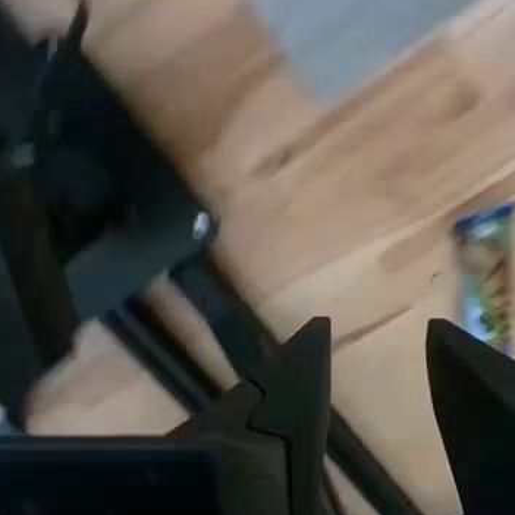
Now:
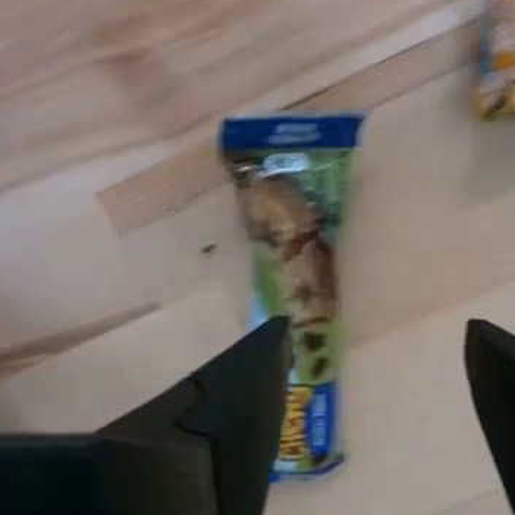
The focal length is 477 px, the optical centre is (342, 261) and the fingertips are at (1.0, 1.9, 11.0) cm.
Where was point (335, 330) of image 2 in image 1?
[512, 307]
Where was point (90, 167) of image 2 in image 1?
[374, 243]
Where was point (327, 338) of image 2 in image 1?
[510, 310]
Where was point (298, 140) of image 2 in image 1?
[489, 217]
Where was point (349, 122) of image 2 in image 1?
[512, 205]
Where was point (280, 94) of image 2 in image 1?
[471, 190]
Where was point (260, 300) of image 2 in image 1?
[475, 299]
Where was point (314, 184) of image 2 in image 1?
[500, 238]
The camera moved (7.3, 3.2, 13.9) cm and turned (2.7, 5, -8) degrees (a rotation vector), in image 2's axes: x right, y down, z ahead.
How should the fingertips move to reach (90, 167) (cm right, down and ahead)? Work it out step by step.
Match in image 1: (374, 243)
Lens distortion: small
Without the rotation = (374, 243) rotated by (-2.7, -5, 8) degrees = (333, 267)
Shift in x = 333 - 90 = 243 px
Pixels from centre = 333 - 342 = -9 px
Depth = (focal length * move right - pixels from centre * move ahead) / shift = (477 * 7.3 - (-9) * 13.9) / 243 = (3482.1 - (-125.1)) / 243 = 3607.2 / 243 = 14.8 cm
Right of the camera = (x - centre x) * depth / focal length = (90 - 342) * 14.8 / 477 = -7.8 cm
Down from the camera = (y - centre y) * depth / focal length = (167 - 261) * 14.8 / 477 = -2.9 cm
Offset = (right, down, depth) - fingertips = (-7.8, -2.9, 14.8) - (1.0, 1.9, 11.0) = (-8.8, -4.8, 3.8) cm
Between the fingers? no
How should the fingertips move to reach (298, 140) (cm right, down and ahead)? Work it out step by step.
Match in image 1: (489, 217)
Lens distortion: small
Without the rotation = (489, 217) rotated by (-2.7, -5, 8) degrees = (447, 258)
Shift in x = 447 - 298 = 149 px
Pixels from centre = 447 - 342 = 105 px
Depth = (focal length * move right - pixels from centre * move ahead) / shift = (477 * 7.3 - 105 * 13.9) / 149 = (3482.1 - 1459.5) / 149 = 2022.6 / 149 = 13.6 cm
Right of the camera = (x - centre x) * depth / focal length = (298 - 342) * 13.6 / 477 = -1.3 cm
Down from the camera = (y - centre y) * depth / focal length = (140 - 261) * 13.6 / 477 = -3.4 cm
Offset = (right, down, depth) - fingertips = (-1.3, -3.4, 13.6) - (1.0, 1.9, 11.0) = (-2.3, -5.3, 2.6) cm
Between the fingers? no
